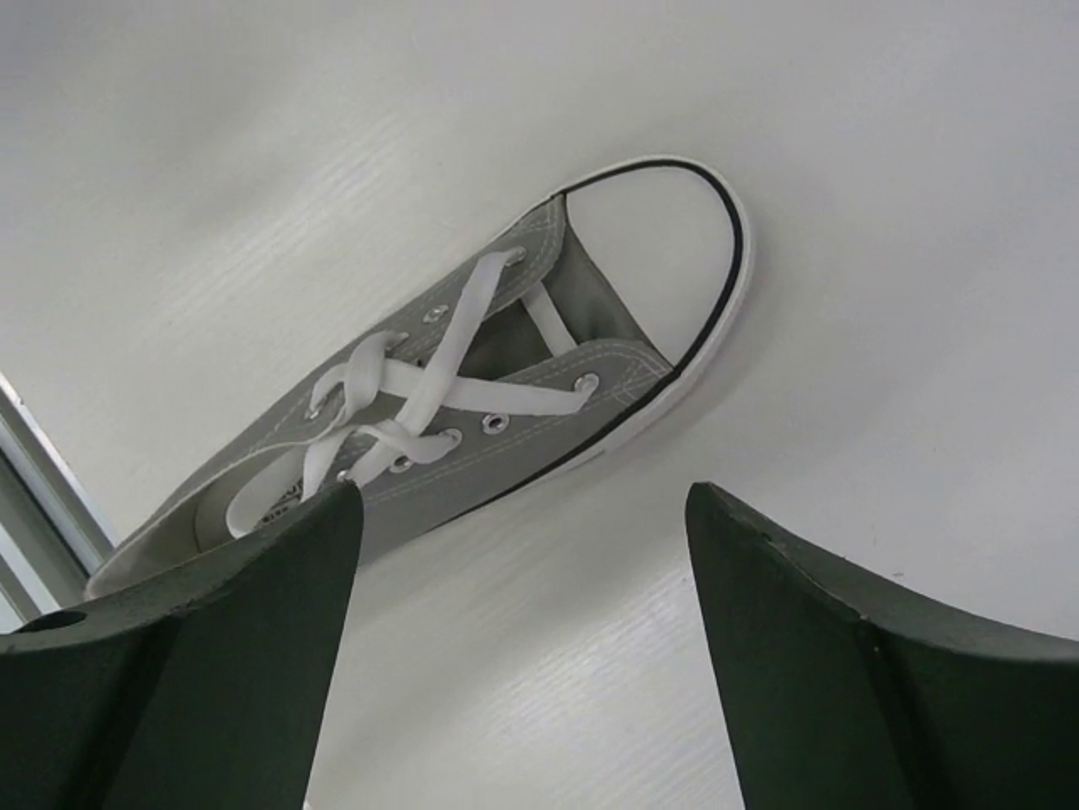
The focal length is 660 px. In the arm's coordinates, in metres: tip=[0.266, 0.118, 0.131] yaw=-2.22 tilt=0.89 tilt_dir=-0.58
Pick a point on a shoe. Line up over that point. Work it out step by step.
Shoe: pixel (567, 336)
Where the gripper would land: (547, 471)
Gap right in the picture: about 0.006 m
Gap up in the picture: about 0.046 m
Picture right, in the arm's axes = (cos(yaw), sin(yaw)) = (cos(-2.22), sin(-2.22)) = (-0.605, -0.797)
Picture up, in the arm's axes = (-sin(yaw), cos(yaw)) = (0.797, -0.605)
Move = gap right * picture right + gap up * picture up = 0.006 * (-0.605, -0.797) + 0.046 * (0.797, -0.605) = (0.033, -0.033) m
Goal = tip + move = (0.266, 0.118) + (0.033, -0.033) = (0.299, 0.085) m
Length of the move = sqrt(0.033^2 + (-0.033)^2) = 0.047 m
Lined up before moving (within 0.02 m)? 0.047 >= 0.02, so no
